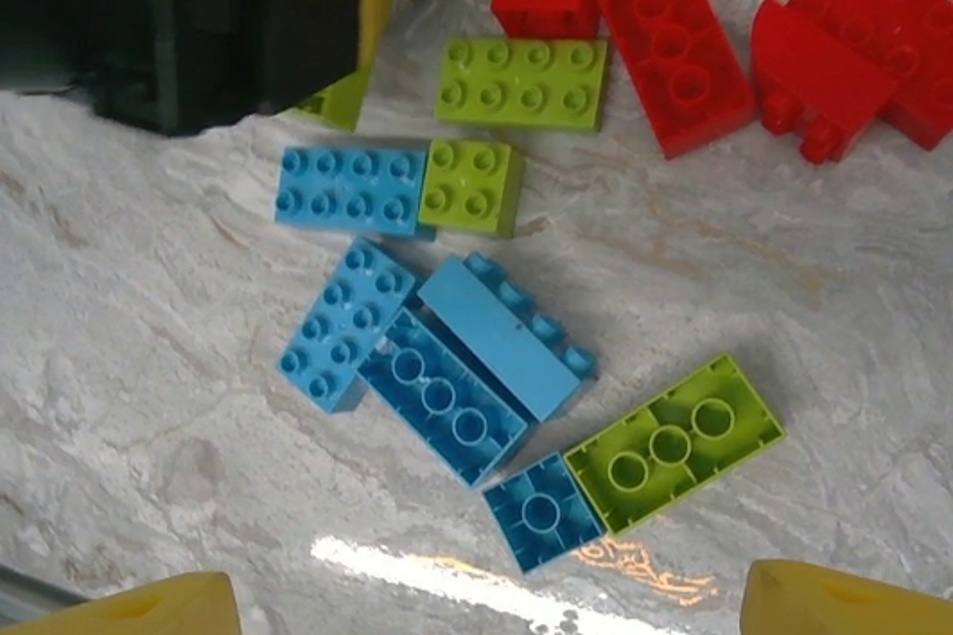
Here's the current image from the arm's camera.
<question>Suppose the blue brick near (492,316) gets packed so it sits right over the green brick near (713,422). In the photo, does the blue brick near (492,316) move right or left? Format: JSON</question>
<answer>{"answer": "right"}</answer>
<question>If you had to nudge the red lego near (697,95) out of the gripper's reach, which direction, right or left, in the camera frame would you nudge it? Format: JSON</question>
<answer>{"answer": "right"}</answer>
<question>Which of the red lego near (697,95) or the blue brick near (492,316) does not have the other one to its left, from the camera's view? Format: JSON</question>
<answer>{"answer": "the blue brick"}</answer>
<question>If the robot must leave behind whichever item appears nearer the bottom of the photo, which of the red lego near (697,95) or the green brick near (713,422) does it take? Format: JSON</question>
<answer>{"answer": "the red lego"}</answer>
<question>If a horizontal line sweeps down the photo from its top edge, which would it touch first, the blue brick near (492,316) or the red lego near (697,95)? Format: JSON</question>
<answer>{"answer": "the red lego"}</answer>
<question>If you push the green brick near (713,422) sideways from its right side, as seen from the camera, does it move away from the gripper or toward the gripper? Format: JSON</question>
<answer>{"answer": "toward the gripper"}</answer>
